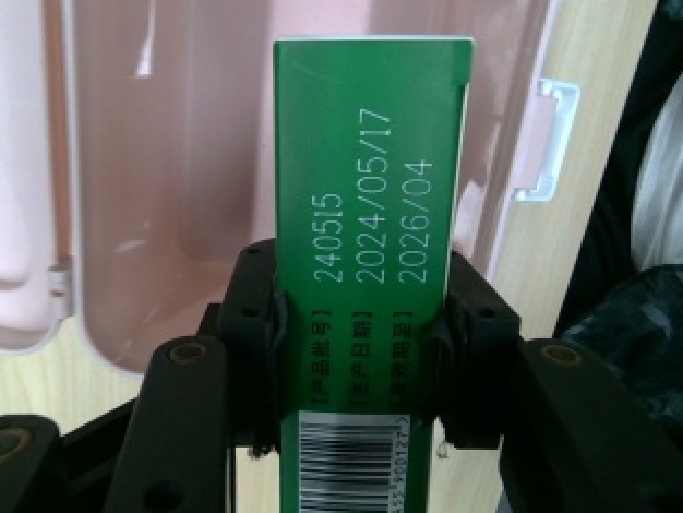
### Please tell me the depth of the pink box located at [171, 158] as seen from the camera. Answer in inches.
Roughly 11.2 inches.

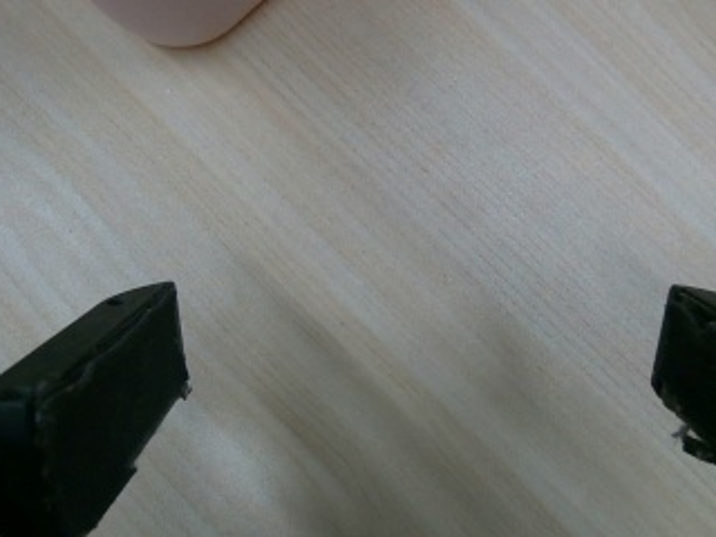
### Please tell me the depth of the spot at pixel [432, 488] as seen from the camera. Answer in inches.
Roughly 4.7 inches.

